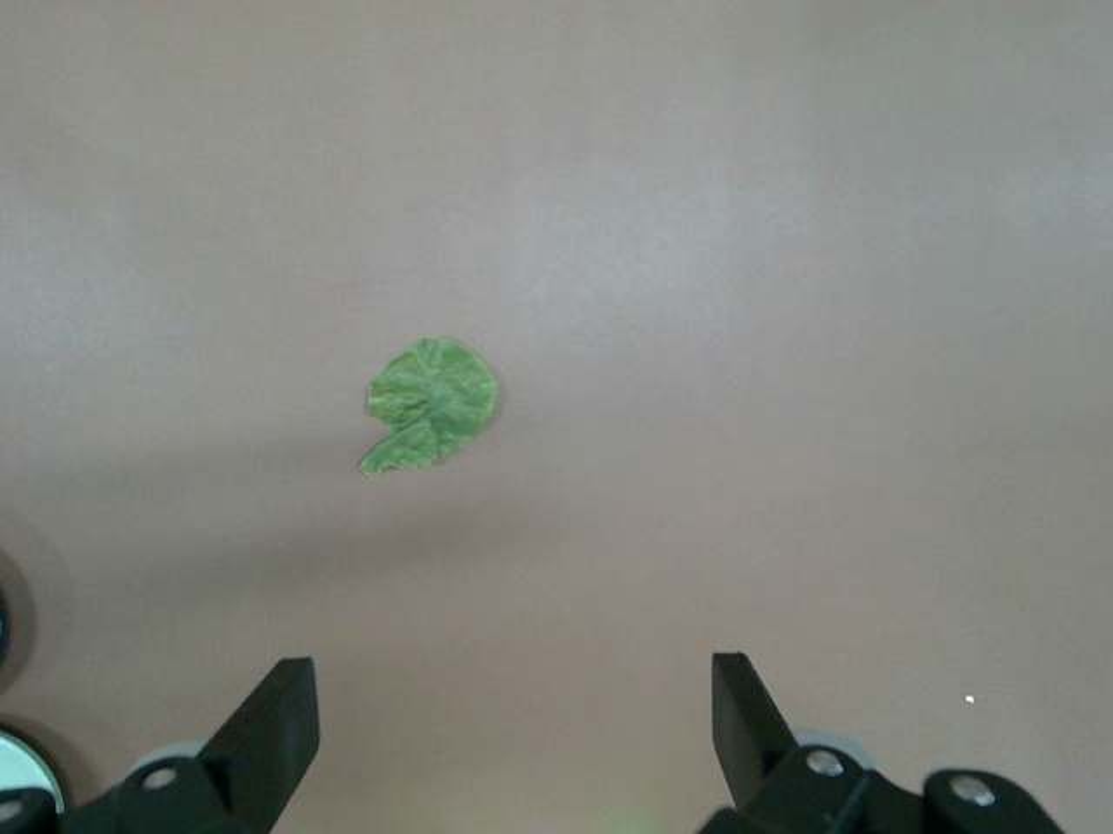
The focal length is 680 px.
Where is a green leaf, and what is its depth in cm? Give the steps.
Position in the image: (435, 395)
Edge pixels: (388, 367), (449, 454)
Size in pixels = √((449 − 388)² + (454 − 367)²) = 106 px
Actual size ≈ 9.8 cm
Depth = focal length × actual size ÷ size in pixels = 680 × 9.8 ÷ 106 = 62.9 cm
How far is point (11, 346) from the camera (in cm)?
59.3
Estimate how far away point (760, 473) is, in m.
0.65
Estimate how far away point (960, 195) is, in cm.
63.0
